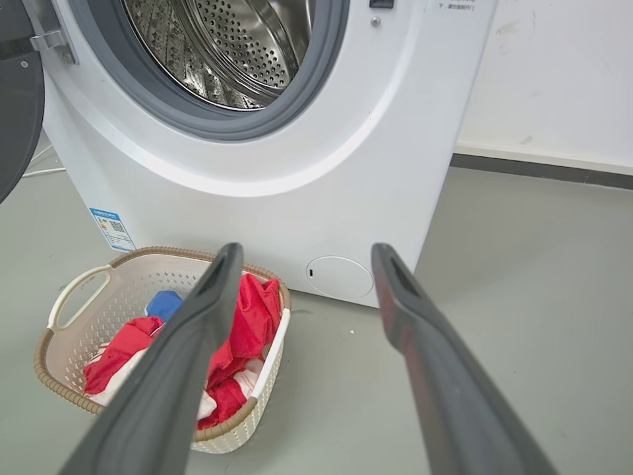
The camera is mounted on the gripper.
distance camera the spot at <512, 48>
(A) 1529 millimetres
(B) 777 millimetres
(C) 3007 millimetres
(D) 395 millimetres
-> B
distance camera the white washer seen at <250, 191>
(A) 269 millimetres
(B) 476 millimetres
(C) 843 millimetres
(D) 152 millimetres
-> B
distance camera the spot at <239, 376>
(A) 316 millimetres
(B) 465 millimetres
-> B
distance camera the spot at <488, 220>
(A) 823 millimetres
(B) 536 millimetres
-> A
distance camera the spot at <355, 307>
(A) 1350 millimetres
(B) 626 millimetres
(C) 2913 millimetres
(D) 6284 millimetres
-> B
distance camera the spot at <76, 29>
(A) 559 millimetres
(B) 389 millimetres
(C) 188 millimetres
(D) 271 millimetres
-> B
